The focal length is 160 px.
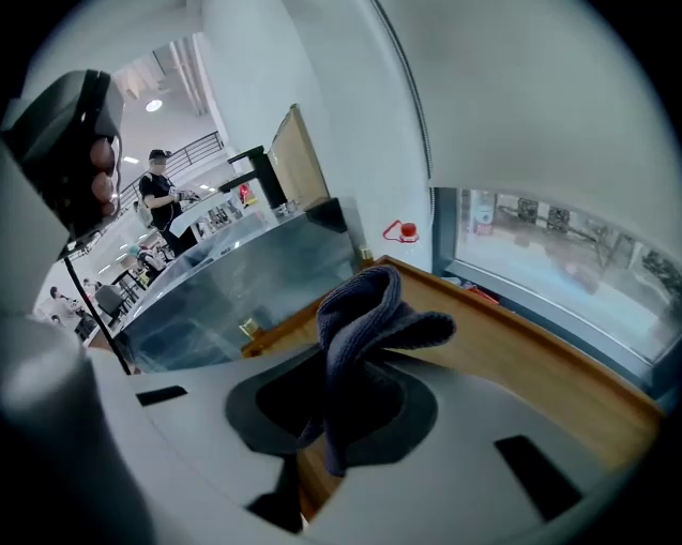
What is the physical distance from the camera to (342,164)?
24.3cm

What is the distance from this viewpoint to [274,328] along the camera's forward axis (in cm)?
23.0

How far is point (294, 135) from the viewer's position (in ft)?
0.898

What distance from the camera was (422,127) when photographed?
0.852 ft

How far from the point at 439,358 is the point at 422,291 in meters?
0.103

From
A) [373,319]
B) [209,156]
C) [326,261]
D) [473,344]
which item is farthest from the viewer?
[209,156]

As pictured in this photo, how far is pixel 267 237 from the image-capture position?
219mm

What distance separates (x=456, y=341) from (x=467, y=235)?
51.3cm

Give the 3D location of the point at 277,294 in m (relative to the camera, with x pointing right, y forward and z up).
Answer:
(-0.107, 0.261, -0.038)

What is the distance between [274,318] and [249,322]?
6.6cm

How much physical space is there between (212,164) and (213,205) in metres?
6.481

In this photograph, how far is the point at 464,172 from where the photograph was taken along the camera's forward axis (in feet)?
0.823

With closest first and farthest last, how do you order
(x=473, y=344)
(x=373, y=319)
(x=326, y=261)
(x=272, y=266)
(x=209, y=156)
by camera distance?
(x=373, y=319) < (x=473, y=344) < (x=272, y=266) < (x=326, y=261) < (x=209, y=156)

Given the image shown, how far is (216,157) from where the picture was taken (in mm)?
4652

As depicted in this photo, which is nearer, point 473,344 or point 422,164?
point 473,344

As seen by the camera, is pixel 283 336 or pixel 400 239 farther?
pixel 400 239

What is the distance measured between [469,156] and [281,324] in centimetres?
45.5

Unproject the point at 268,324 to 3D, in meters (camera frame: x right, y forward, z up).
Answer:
(-0.131, 0.270, -0.095)

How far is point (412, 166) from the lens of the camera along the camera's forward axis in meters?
0.302

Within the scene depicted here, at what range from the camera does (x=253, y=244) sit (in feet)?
0.697

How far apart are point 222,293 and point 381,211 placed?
0.322m

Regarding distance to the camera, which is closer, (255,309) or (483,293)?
(255,309)

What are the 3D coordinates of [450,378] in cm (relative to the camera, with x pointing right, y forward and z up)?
(4.9, 5.7, -4.7)
